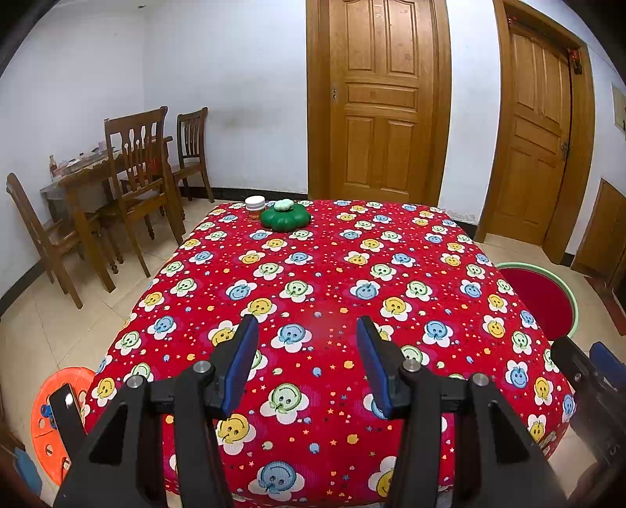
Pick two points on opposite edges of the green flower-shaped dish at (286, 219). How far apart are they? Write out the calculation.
Real size ≈ 9.3 cm
Opposite edges: (261, 221), (310, 215)
Size in the image = √((310 − 261)² + (221 − 215)²) = 49 px
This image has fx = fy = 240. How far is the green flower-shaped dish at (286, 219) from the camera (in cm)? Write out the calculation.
Depth = focal length × real size ÷ size in the image = 240 × 9.3 ÷ 49 = 45.6 cm
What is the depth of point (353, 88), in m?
1.46
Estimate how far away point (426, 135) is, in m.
1.43
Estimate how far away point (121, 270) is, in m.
1.26
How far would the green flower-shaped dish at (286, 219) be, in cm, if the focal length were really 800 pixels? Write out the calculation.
Depth = focal length × real size ÷ size in the image = 800 × 9.3 ÷ 49 = 151.8 cm
